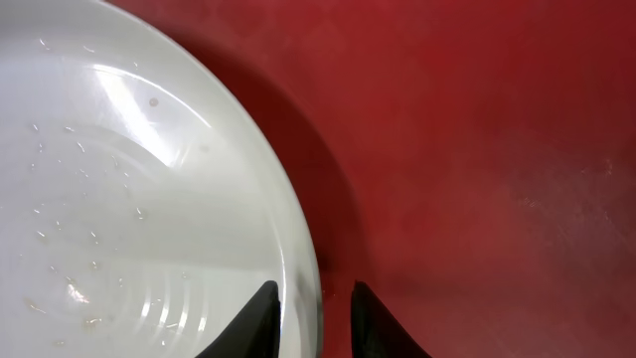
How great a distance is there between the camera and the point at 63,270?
0.362 ft

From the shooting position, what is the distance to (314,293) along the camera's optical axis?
0.102 metres

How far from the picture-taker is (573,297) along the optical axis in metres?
0.106

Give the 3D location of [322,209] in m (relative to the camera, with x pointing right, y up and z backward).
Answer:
(0.002, -0.011, -0.108)

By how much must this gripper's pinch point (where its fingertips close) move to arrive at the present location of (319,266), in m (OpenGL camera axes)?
(0.002, 0.005, -0.016)

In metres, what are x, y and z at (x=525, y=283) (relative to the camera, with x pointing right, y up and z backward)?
(0.070, -0.035, -0.106)

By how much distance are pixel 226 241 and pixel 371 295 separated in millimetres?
49

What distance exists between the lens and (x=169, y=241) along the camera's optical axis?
0.105 m

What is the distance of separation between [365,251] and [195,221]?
0.056m

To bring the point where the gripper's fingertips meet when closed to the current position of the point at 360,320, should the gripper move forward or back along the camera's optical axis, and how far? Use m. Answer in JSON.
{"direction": "back", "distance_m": 0.019}

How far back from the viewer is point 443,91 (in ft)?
0.328

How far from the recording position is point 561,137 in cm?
9.9

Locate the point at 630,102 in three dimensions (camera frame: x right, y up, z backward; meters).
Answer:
(0.095, 0.023, -0.096)

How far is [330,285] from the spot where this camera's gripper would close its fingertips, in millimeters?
17

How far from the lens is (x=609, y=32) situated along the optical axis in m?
0.094

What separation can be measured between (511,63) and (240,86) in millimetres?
84

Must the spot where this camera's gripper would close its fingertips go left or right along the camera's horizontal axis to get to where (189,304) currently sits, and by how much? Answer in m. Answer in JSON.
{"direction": "left", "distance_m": 0.042}

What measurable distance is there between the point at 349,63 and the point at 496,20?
4.6 cm

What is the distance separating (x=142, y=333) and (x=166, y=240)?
3.6 centimetres

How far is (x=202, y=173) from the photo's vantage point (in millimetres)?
100

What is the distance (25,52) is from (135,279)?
3.17 inches

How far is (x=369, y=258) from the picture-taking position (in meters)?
0.109
